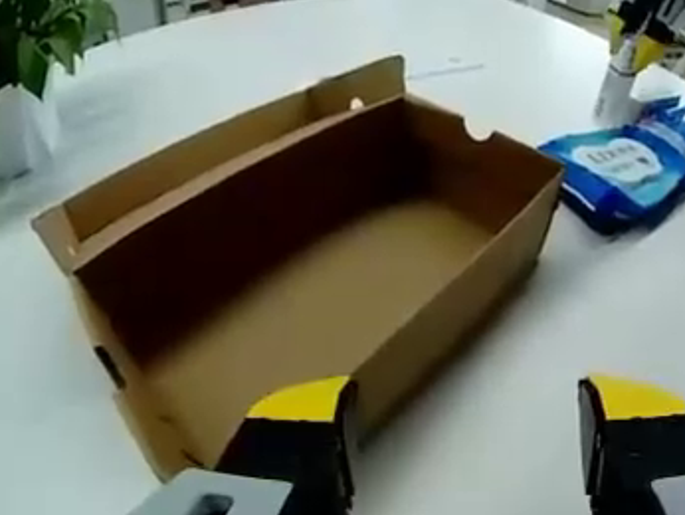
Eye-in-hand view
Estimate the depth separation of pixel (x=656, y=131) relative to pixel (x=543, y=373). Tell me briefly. Depth-wise, pixel (x=656, y=131) exceeds pixel (x=543, y=373) by 11.7 cm.
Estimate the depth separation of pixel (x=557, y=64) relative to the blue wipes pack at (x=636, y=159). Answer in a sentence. Depth-wise, pixel (x=557, y=64) exceeds the blue wipes pack at (x=636, y=159) by 26.8 cm.
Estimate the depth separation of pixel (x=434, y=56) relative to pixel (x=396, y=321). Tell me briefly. Depth-wise, pixel (x=434, y=56) exceeds pixel (x=396, y=321) by 33.7 cm.
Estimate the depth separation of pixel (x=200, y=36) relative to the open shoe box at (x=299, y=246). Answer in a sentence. Depth-wise, pixel (x=200, y=36) exceeds the open shoe box at (x=299, y=246) by 43.5 cm.
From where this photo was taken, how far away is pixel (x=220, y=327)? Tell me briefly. Pixel (x=220, y=327) lies at roughly 29.0 cm from the camera.
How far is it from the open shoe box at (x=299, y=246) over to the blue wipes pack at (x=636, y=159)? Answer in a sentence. The distance of the open shoe box at (x=299, y=246) from the blue wipes pack at (x=636, y=159) is about 33.6 cm.
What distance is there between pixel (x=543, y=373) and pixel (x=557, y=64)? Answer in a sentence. Taking depth into account, pixel (x=543, y=373) and pixel (x=557, y=64) are 60.0 cm apart.
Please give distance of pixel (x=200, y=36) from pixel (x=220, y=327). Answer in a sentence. A string stretched from pixel (x=200, y=36) to pixel (x=220, y=327) would measure 73.0 cm.
